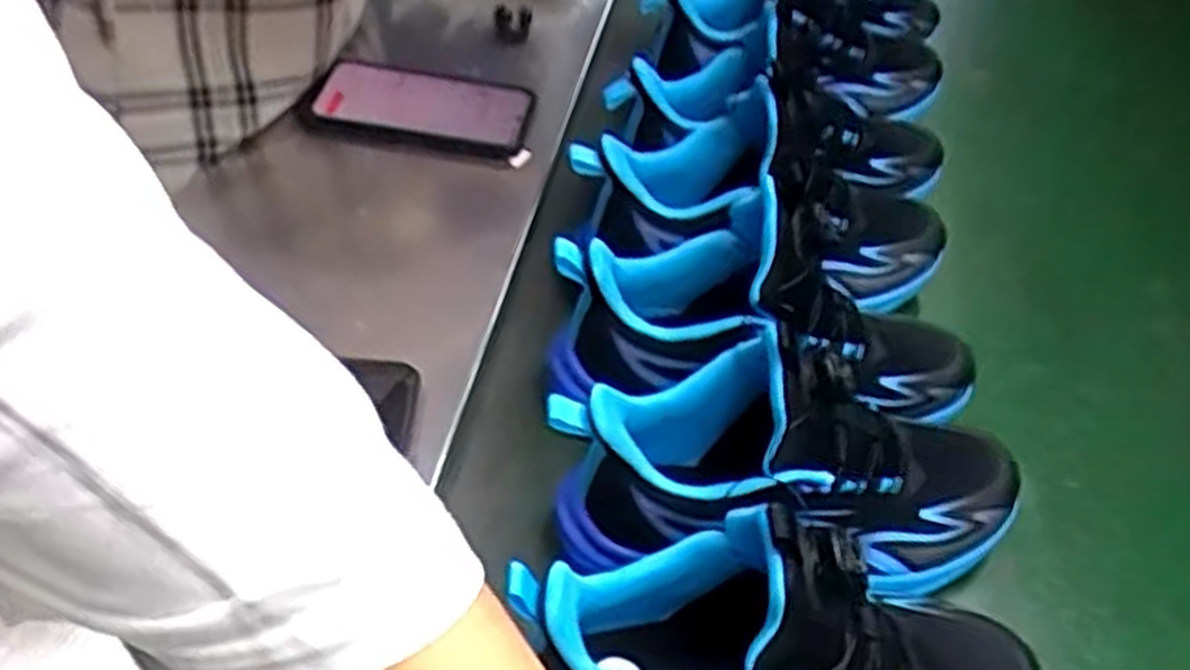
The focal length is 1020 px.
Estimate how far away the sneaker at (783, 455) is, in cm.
52.5
